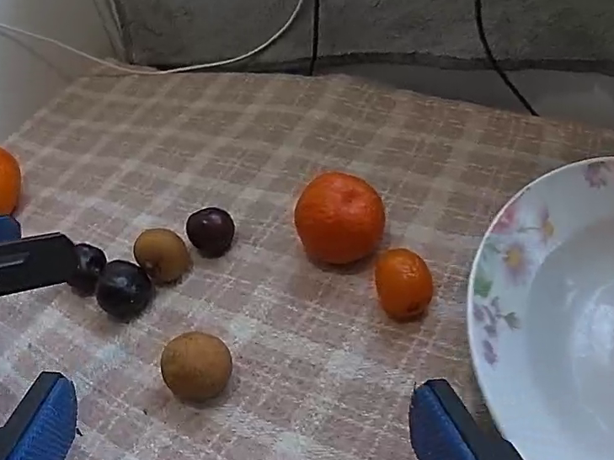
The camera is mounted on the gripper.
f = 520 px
[INFO] gripper opening for the orange at (x=340, y=211): 40 mm
[INFO] depth order the white floral plate at (x=588, y=382) vs the orange at (x=340, y=211) - farther: The orange
